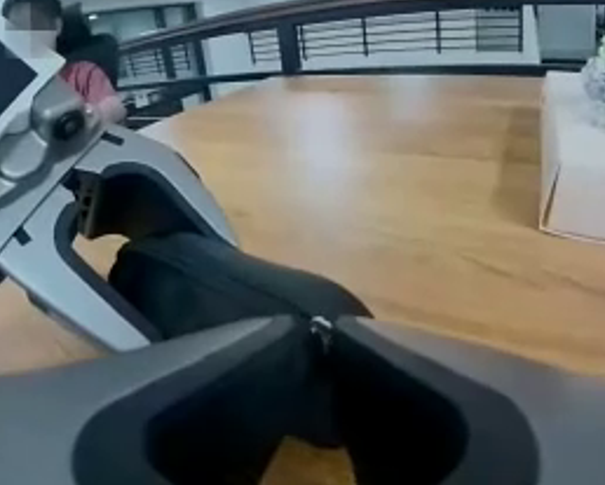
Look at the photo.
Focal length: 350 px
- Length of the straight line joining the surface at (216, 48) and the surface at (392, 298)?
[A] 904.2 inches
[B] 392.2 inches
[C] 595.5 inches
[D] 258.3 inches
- [D]
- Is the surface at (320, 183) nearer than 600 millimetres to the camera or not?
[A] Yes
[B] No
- [A]
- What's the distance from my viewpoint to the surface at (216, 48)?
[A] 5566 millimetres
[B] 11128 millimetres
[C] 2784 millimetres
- [A]
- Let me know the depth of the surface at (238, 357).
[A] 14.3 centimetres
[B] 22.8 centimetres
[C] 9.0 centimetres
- [C]
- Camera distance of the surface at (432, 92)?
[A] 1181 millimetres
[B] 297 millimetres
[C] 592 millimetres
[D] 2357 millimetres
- [C]
